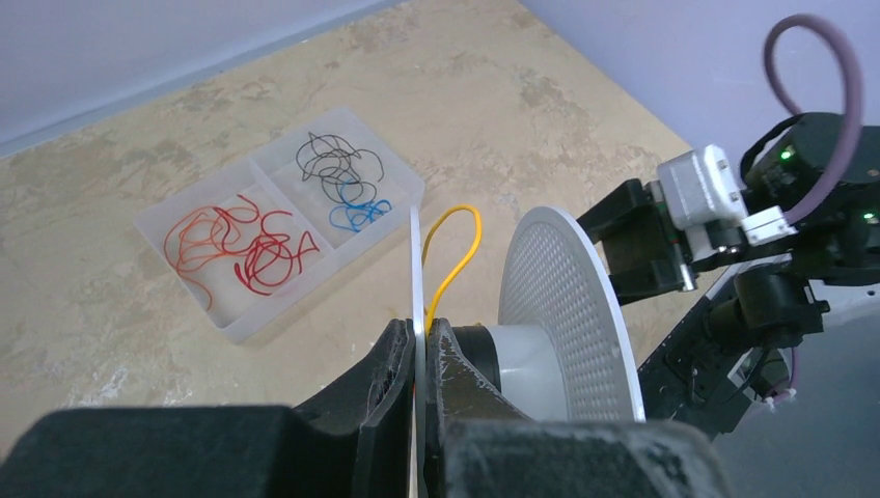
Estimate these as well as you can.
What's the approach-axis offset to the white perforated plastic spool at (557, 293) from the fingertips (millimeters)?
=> around 30 mm
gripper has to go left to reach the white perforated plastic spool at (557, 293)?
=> no
